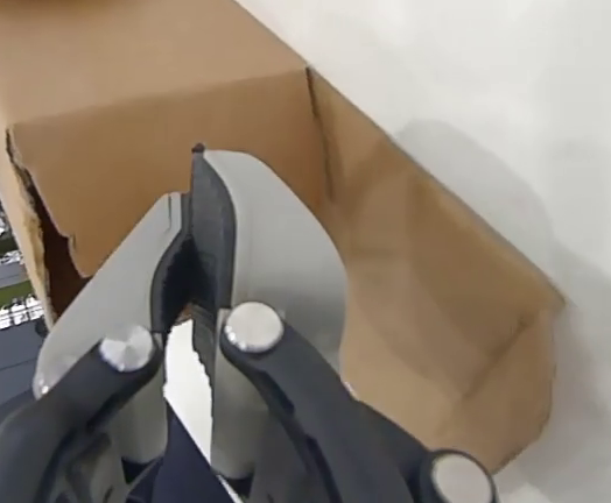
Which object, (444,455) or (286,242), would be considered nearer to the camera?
(444,455)

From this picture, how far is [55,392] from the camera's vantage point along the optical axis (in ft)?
0.24

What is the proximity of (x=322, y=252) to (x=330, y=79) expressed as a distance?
5.3 cm

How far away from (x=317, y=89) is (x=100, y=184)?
0.06m

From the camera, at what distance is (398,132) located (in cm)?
11.9

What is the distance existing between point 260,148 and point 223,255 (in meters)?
0.05

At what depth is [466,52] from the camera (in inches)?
3.83

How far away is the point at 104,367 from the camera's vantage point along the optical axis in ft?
0.26

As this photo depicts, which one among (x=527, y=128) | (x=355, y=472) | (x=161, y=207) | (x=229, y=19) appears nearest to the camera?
(x=355, y=472)

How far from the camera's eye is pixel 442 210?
0.12m

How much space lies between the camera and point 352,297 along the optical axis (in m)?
0.16

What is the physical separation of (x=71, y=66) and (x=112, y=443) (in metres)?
0.09

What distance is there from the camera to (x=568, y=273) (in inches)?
3.80

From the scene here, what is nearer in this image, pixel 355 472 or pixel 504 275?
pixel 355 472

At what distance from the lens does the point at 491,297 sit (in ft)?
0.37

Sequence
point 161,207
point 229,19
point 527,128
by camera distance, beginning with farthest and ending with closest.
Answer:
point 229,19
point 161,207
point 527,128

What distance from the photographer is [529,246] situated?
10.1 cm

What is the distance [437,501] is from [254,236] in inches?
1.90

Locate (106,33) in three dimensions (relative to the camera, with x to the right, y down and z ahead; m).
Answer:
(-0.054, -0.059, 0.138)

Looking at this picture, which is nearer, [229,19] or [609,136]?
[609,136]

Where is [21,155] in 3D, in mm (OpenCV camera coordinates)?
(-62, -21, 111)

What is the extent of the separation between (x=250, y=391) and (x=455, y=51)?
67mm

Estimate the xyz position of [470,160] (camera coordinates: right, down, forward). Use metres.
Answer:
(0.029, -0.017, 0.105)
